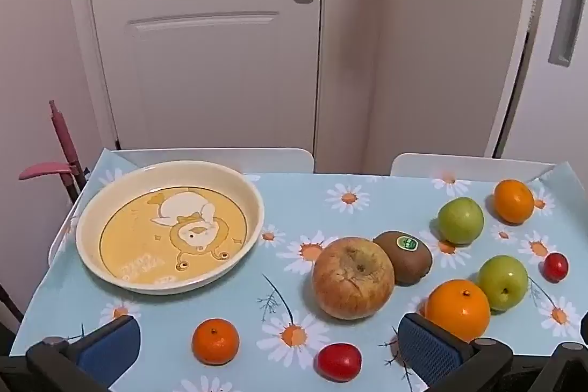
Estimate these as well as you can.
**As the camera sees it, how much left or right, up or down, and forward or back does the big brownish apple near column 352, row 278 need to travel to get to the kiwi near column 404, row 257?
A. right: 6.1 cm, up: 1.3 cm, forward: 4.8 cm
B. left: 6.1 cm, up: 1.3 cm, forward: 4.8 cm**
A

**So the gripper opens to 16 cm. Is the big brownish apple narrow enough for it?
A. Yes
B. No**
A

